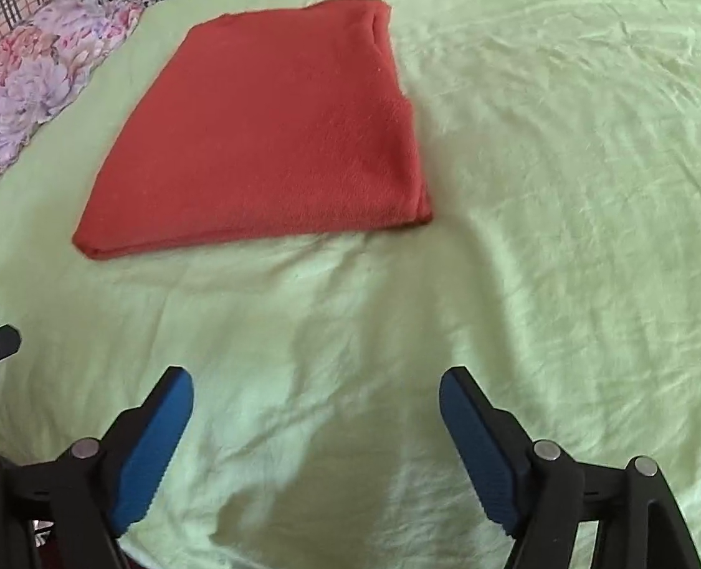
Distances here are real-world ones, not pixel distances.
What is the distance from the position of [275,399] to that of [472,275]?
101mm

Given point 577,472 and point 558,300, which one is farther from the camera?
point 558,300

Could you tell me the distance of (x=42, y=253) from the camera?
0.900ft

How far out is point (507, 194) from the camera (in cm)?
17.4

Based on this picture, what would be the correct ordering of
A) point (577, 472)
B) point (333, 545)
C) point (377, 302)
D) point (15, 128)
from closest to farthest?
1. point (577, 472)
2. point (333, 545)
3. point (377, 302)
4. point (15, 128)

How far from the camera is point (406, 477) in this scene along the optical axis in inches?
4.88

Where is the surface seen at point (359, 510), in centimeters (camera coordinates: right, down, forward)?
(0.5, 8.3, 12.4)

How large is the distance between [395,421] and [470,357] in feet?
0.12

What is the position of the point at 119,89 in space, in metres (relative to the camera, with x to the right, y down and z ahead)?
(-0.331, -0.285, 0.434)

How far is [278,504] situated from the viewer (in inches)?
5.42

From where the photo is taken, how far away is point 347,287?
0.19 meters

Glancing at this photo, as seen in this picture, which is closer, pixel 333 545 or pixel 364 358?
pixel 333 545

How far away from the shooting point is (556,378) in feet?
0.39

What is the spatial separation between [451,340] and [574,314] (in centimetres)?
5.1

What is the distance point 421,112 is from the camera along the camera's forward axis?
24.5 cm

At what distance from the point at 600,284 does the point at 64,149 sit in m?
0.58

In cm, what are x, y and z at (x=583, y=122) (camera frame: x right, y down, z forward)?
(13.8, -9.2, 18.1)

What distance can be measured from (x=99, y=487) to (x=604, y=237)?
0.635 ft

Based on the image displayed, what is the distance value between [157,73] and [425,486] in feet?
1.79

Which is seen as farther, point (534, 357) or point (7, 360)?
point (7, 360)

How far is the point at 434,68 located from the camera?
10.85 inches

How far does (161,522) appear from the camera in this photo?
14.6 centimetres

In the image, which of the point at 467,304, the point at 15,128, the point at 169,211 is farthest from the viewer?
the point at 15,128
